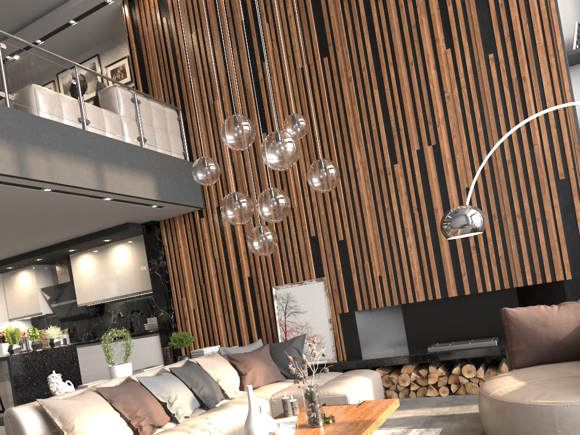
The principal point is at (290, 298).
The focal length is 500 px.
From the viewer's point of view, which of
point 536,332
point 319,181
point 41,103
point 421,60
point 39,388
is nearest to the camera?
point 319,181

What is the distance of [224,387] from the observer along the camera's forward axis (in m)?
4.94

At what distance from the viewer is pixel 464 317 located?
18.5 feet

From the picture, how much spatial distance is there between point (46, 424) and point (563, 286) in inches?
184

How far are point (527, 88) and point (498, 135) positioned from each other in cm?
48

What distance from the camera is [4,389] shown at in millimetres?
6065

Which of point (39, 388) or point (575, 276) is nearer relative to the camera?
point (575, 276)

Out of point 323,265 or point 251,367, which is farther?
point 323,265

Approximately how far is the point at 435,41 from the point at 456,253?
2201 mm

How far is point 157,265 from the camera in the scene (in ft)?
22.3

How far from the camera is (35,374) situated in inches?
227

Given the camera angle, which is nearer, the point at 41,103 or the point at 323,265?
the point at 41,103

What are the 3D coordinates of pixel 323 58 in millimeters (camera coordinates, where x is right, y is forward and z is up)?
(382, 5712, 2760)

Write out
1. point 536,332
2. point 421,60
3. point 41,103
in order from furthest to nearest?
point 421,60 > point 41,103 > point 536,332

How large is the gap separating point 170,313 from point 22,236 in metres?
2.13

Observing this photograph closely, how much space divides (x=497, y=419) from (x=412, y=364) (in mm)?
2080

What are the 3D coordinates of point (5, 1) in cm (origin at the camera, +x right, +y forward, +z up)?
(-391, 682, 408)

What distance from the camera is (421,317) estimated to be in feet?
19.2

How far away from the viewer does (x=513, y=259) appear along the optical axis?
4951 mm

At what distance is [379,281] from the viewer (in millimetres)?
5578

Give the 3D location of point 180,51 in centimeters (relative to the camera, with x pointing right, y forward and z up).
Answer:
(-145, 658, 327)

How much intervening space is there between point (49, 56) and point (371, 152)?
5789 mm

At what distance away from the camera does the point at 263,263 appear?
6.20 metres
